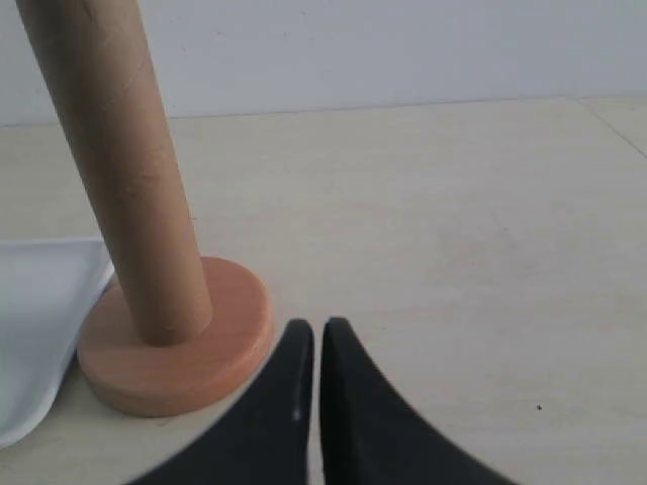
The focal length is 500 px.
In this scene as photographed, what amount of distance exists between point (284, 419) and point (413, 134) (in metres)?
0.545

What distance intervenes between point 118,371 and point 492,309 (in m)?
0.248

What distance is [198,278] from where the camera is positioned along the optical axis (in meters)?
0.311

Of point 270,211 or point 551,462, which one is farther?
point 270,211

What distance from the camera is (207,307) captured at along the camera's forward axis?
32.4 cm

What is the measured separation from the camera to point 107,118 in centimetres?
22.5

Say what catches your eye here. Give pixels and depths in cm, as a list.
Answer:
- empty cardboard tube [121, 172]: 24.3 cm
- tray [31, 425]: 28.5 cm
- holder [202, 373]: 29.3 cm

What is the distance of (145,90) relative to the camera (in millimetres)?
234

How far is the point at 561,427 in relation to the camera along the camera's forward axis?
0.278m

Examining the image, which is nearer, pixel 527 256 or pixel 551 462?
pixel 551 462

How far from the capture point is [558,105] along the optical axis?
2.100 feet

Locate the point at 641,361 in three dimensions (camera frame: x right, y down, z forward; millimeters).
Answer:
(198, 86, 312)

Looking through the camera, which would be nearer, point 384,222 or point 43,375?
point 43,375

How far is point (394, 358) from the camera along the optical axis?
1.053 feet

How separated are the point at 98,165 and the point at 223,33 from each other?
0.414m

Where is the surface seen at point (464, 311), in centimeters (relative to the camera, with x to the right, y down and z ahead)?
(10.0, 6.3, 35.2)

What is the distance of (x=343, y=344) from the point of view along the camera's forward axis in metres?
0.102

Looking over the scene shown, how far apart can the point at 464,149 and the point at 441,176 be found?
69mm
